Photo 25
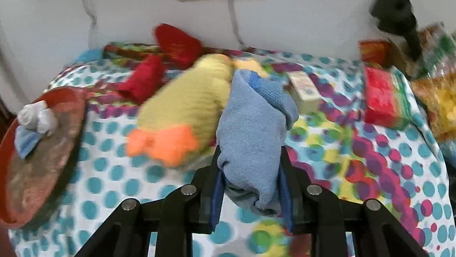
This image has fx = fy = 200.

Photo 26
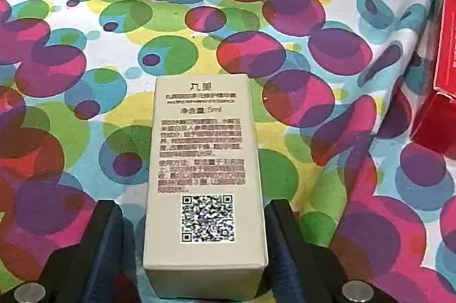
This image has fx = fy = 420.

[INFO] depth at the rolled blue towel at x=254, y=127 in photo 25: 0.101 meters
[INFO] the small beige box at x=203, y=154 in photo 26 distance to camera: 0.109 meters
